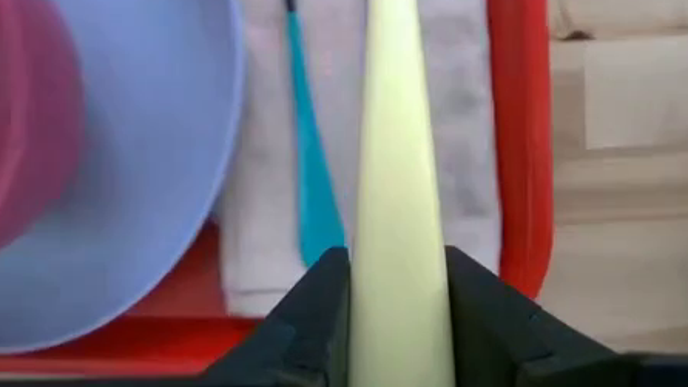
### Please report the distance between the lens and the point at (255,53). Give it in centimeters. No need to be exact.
Approx. 22 cm

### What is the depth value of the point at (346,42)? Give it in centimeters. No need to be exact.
Approx. 21 cm

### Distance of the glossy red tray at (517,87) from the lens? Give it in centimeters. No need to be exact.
Approx. 20 cm

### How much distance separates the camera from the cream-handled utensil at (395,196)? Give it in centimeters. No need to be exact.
Approx. 9 cm

